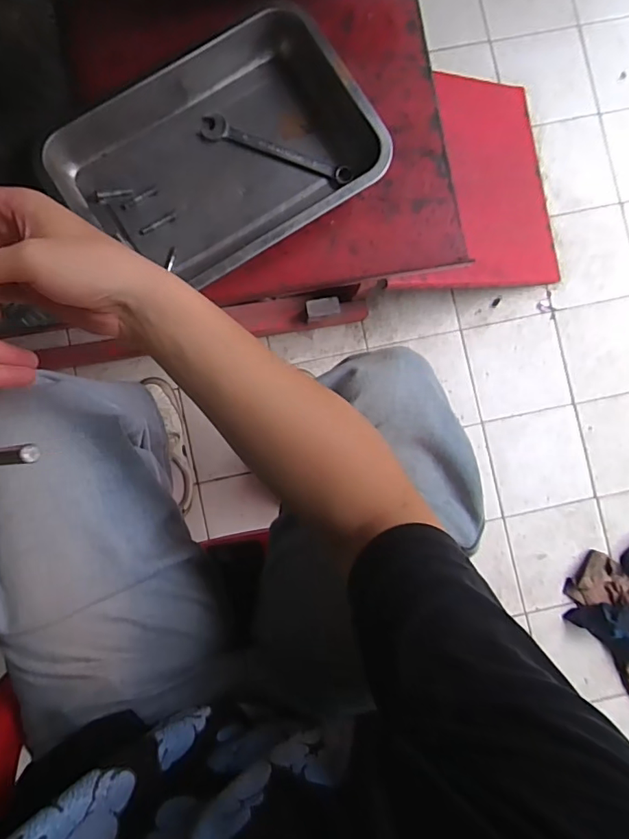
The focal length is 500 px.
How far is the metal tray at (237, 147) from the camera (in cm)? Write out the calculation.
Endpoints: (72, 211), (334, 50)
Actual size ~ 31.1 cm
Size in the image = sqrt((334 - 72)**2 + (211 - 50)**2) = 308 px
Depth = focal length * actual size / size in the image = 500 * 31.1 / 308 = 50.5 cm
